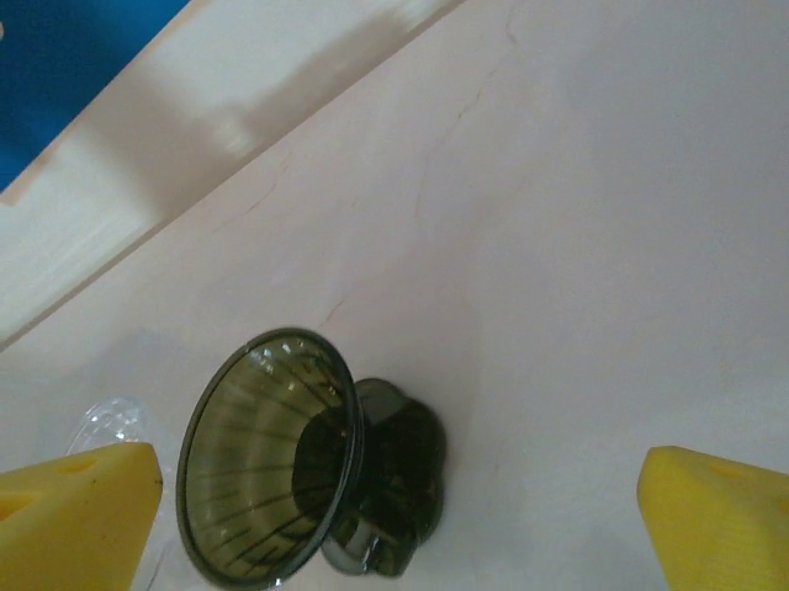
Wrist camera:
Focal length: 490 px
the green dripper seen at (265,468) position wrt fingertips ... Left by 7 centimetres; down by 11 centimetres; forward by 11 centimetres.
